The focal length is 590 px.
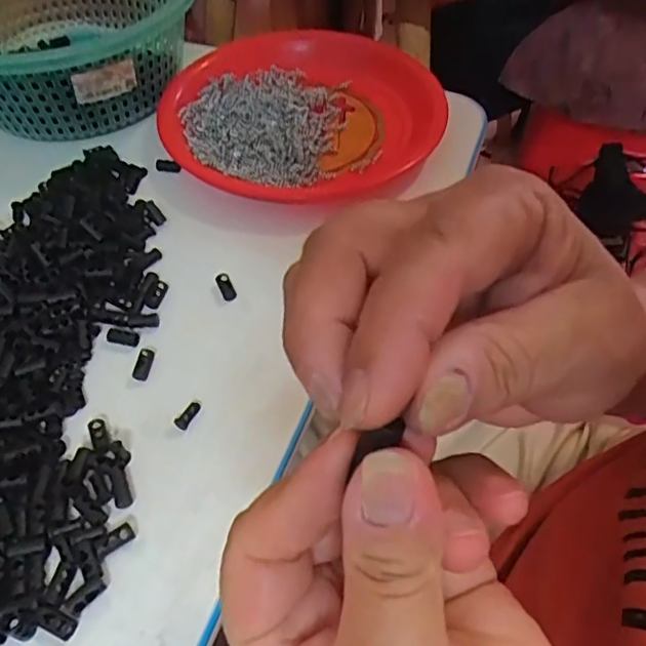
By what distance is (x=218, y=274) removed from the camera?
1.285 ft

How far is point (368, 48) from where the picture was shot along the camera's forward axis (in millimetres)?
552

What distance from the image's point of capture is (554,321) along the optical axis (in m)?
0.142

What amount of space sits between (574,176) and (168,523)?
0.750 metres

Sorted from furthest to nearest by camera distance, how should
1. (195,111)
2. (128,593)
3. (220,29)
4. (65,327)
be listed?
(220,29) → (195,111) → (65,327) → (128,593)

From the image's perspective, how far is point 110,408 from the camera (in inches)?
13.28

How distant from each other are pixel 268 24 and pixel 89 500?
137.4 centimetres

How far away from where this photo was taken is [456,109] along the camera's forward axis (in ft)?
1.809

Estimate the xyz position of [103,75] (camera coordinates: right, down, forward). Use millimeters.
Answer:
(-168, -190, 451)

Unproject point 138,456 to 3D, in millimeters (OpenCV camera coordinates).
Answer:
(-100, 73, 319)

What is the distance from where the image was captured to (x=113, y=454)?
0.310 metres

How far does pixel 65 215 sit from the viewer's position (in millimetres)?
420

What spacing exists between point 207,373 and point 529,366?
0.244m

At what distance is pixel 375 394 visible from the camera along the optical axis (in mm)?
124

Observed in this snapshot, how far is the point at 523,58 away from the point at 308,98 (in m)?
0.432

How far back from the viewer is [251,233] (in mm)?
417

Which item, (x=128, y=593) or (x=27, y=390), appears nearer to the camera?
(x=128, y=593)

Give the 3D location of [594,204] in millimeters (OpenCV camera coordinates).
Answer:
(331, -145, 719)

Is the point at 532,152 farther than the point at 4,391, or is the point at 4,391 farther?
the point at 532,152

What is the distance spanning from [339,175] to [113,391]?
238 millimetres

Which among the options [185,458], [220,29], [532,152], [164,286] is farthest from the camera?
[532,152]

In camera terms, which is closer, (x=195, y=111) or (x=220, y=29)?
(x=195, y=111)

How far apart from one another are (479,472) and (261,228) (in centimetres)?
30.1
